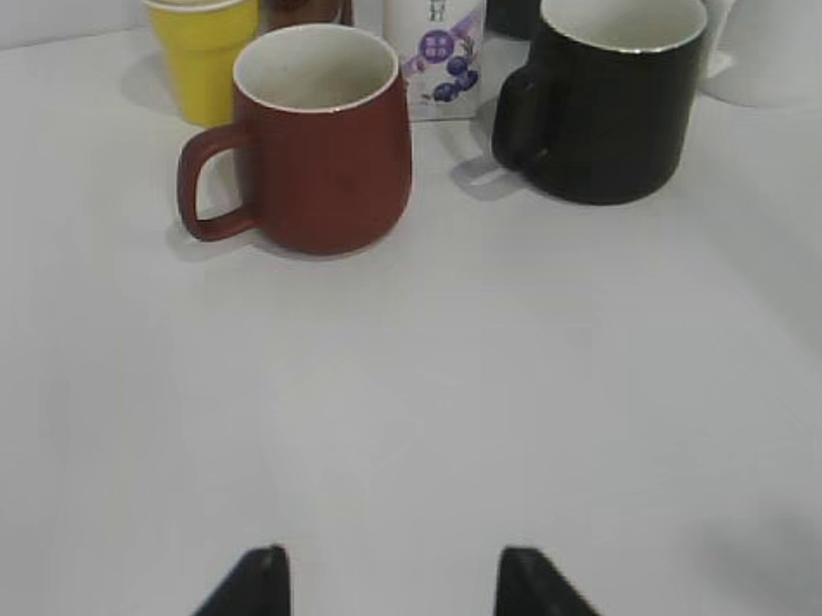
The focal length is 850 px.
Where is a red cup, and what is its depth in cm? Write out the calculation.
Pixel: (317, 144)
Edges: (189, 139), (411, 139)
Size in the image = 411 - 189 = 222 px
Physical size ~ 10.4 cm
Depth = focal length * physical size / size in the image = 850 * 10.4 / 222 = 39.8 cm
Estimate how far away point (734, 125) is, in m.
0.495
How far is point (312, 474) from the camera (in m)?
0.340
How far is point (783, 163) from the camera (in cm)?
47.0
